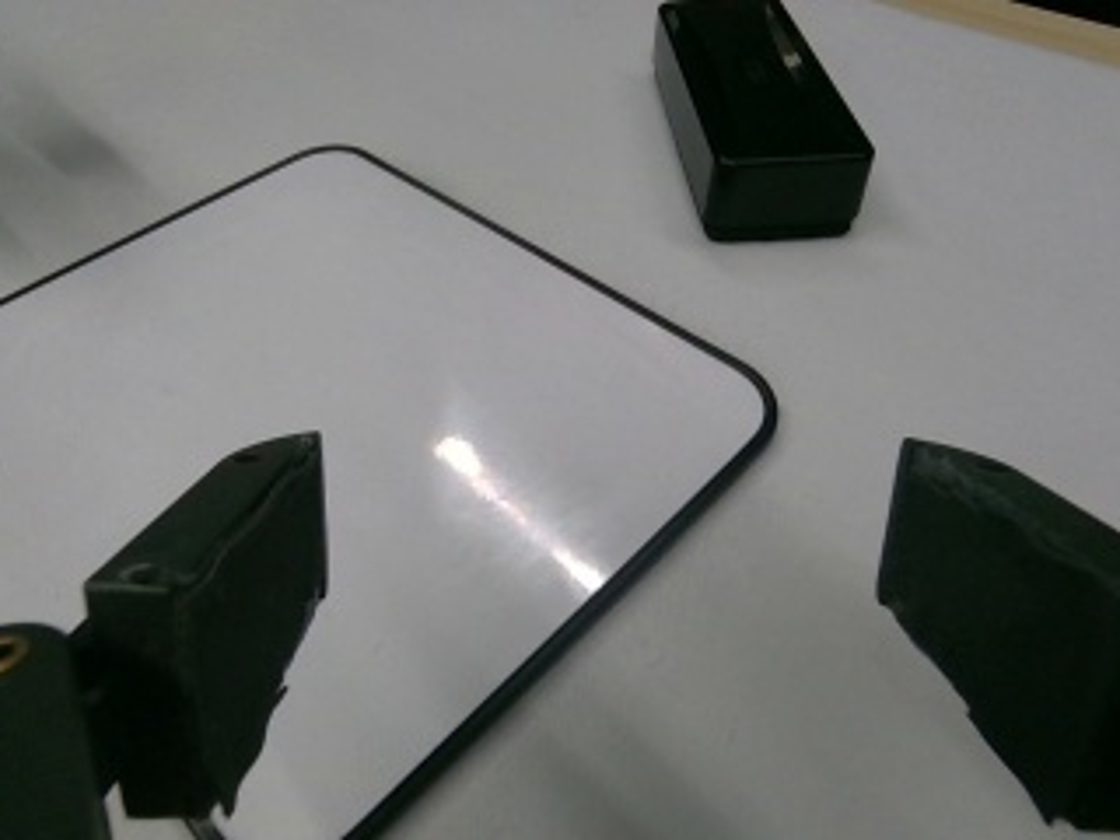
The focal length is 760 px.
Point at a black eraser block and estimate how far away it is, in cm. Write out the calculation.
Position in the image: (768, 134)
Edge pixels: (676, 143), (839, 92)
Apparent size = sqrt((839 - 676)^2 + (143 - 92)^2) = 171 px
Actual size ≈ 5.4 cm
Distance = focal length * actual size / apparent size = 760 * 5.4 / 171 = 24.0 cm
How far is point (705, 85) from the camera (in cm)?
25.3
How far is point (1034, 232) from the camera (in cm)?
24.1
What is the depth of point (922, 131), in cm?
28.2
